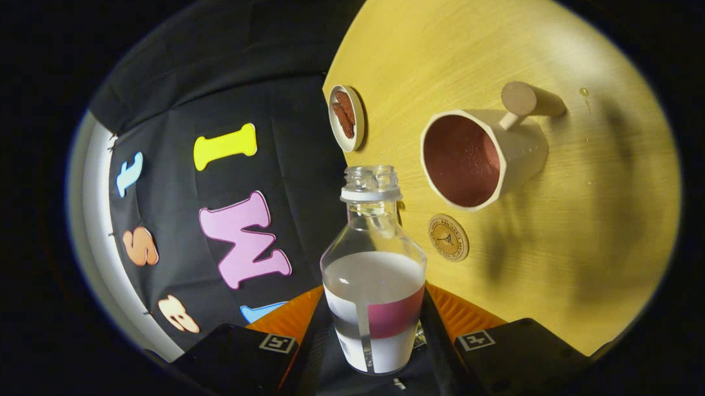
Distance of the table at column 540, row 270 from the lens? Roughly 0.182 meters from the viewpoint.
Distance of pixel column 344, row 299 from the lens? Roughly 0.094 meters from the viewpoint.
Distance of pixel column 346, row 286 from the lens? Roughly 0.094 meters from the viewpoint.
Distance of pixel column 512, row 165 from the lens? Roughly 0.117 meters from the viewpoint.
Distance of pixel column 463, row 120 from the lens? Roughly 0.156 meters from the viewpoint.
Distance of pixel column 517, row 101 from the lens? Roughly 0.087 meters from the viewpoint.
